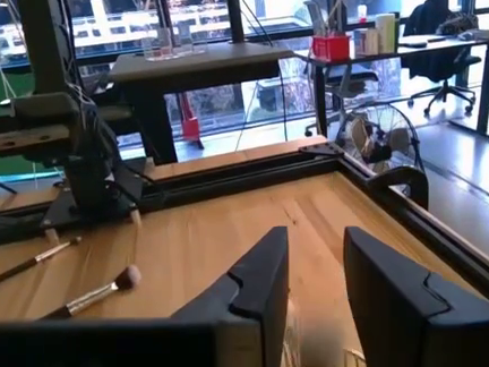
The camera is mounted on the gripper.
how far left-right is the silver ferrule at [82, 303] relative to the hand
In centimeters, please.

21.1 cm left, approximately.

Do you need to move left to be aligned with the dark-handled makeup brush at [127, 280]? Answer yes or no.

Yes.

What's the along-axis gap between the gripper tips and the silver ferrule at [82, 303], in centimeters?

Estimated 19.4 cm.

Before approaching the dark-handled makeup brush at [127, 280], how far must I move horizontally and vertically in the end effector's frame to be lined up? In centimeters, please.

It's 17.5 cm left and 17.6 cm down.

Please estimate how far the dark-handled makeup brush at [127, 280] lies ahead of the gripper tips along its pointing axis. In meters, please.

0.218 m more.

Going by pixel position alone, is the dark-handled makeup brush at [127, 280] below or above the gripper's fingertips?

In the frame, the dark-handled makeup brush at [127, 280] is below the gripper's fingertips.

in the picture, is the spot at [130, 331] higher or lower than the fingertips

The spot at [130, 331] is lower in the picture.

